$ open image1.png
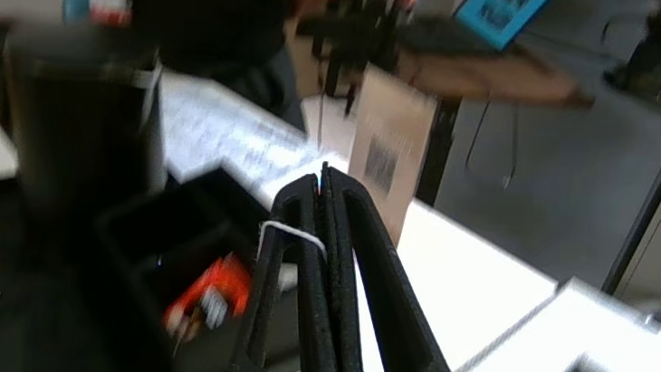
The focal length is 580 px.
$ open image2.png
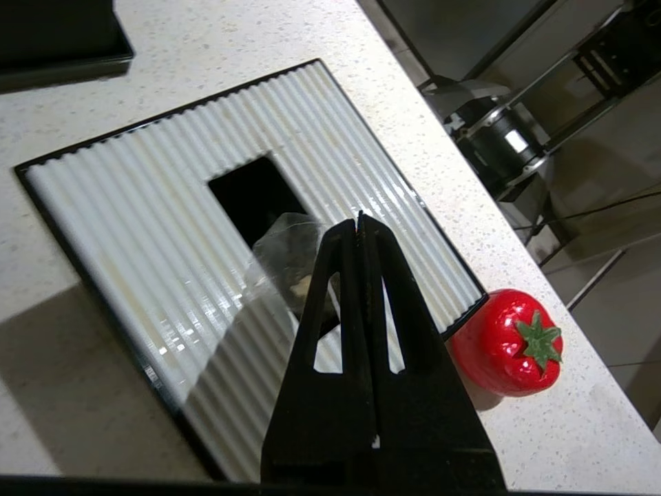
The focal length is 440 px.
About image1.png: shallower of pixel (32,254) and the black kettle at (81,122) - The black kettle at (81,122).
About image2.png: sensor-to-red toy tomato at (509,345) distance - 30.5 centimeters.
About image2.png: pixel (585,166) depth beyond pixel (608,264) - 25.1 centimeters.
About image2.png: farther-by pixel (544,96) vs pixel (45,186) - 118.5 centimeters.
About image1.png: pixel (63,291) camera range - 46.7 centimeters.
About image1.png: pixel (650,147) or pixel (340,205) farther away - Pixel (650,147).
